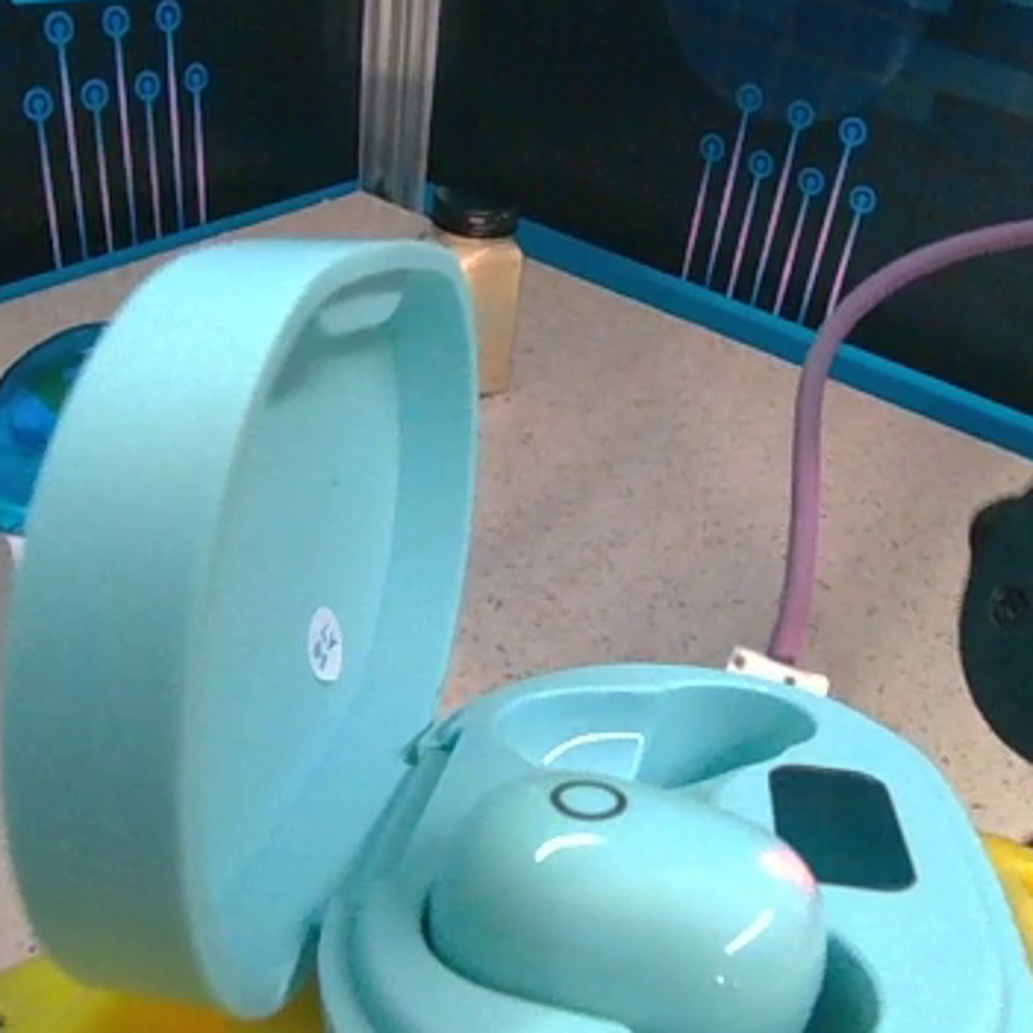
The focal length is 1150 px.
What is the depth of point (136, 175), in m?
0.70
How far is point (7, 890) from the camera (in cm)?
33.3
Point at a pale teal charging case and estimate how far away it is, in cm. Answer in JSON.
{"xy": [239, 787], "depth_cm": 6.4}
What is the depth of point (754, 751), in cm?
9.3
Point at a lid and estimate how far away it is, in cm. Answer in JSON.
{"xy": [260, 704], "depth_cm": 6.8}
